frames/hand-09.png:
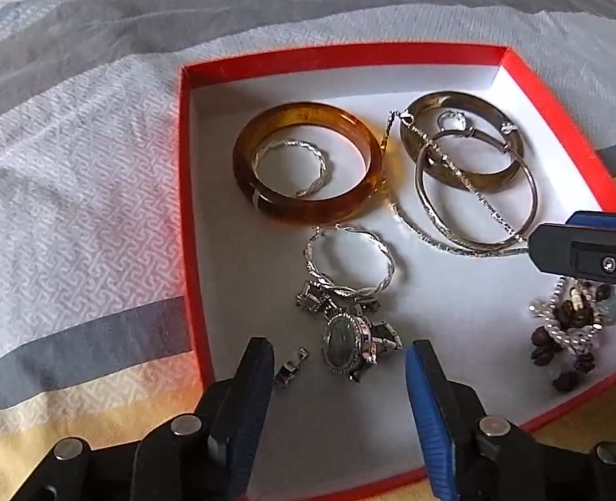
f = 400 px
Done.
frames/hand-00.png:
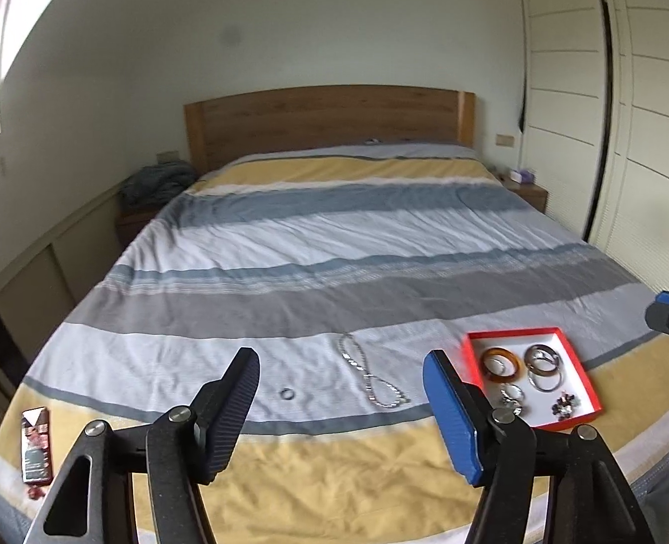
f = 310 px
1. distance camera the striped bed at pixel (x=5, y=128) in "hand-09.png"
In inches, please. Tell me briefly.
Around 8.3 in.
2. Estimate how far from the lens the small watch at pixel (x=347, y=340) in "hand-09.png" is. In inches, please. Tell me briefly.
It's about 6.1 in away.
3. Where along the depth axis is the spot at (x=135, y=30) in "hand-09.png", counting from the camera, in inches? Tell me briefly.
It's about 10.2 in away.
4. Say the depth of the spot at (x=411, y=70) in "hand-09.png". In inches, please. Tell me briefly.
About 8.7 in from the camera.
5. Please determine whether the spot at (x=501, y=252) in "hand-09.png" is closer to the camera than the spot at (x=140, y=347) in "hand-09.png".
no
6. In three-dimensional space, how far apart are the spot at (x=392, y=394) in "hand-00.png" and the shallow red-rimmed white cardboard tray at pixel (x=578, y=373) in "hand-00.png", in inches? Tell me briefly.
Straight line: 13.3 in.
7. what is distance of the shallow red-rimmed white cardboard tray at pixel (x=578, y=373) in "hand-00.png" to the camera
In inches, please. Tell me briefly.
15.3 in or so.
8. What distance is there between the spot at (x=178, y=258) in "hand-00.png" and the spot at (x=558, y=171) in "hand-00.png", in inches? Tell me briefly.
It's about 85.1 in.
